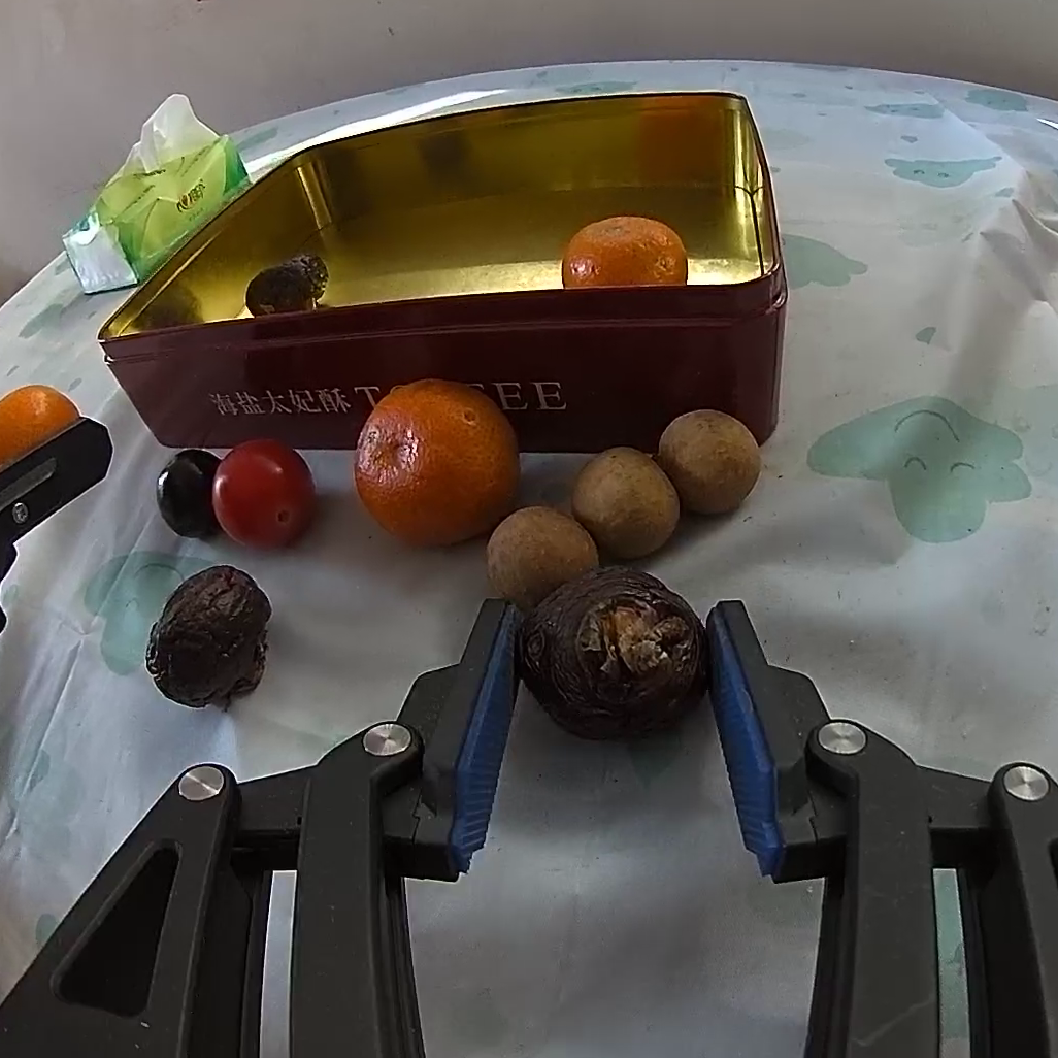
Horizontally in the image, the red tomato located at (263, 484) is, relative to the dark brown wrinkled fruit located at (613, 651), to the left.
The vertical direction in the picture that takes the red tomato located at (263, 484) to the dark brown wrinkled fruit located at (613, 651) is down.
